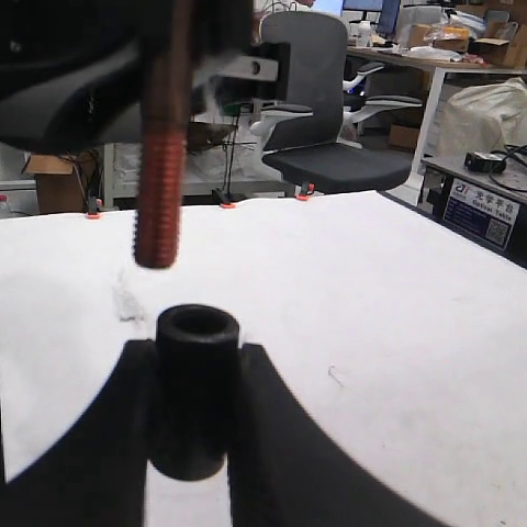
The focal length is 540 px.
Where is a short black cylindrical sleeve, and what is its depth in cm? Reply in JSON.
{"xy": [191, 428], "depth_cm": 11.1}
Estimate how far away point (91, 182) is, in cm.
239.8
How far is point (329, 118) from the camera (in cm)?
234.5
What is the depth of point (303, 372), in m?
0.43
